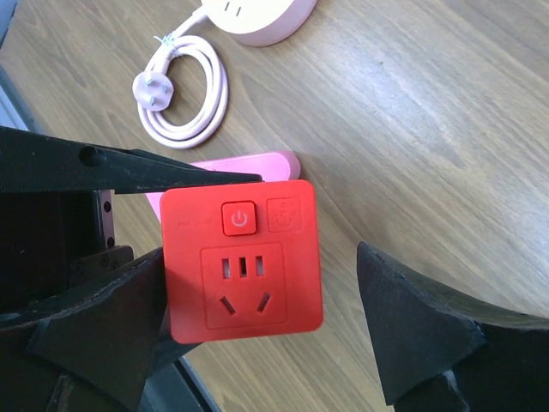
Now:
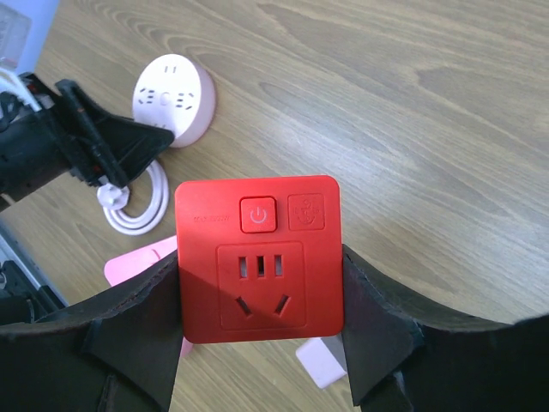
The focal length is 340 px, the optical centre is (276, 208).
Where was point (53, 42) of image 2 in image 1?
out of view
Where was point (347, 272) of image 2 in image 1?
on the gripper
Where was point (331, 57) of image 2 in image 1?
out of view
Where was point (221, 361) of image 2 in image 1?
hidden
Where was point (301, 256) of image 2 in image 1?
moved
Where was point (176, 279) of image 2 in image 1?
on the gripper
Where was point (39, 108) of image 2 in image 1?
out of view
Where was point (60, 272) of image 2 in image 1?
hidden
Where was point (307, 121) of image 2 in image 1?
[485, 24]
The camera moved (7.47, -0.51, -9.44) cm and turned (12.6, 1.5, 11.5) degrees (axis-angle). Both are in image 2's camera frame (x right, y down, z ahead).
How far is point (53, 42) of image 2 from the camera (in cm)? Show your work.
In image 1: out of view, so can't triangulate
Depth by eye ≈ 52.5 cm
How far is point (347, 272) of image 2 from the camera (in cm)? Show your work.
In image 1: it moves with the camera, so can't triangulate
Depth by eye ≈ 11.6 cm
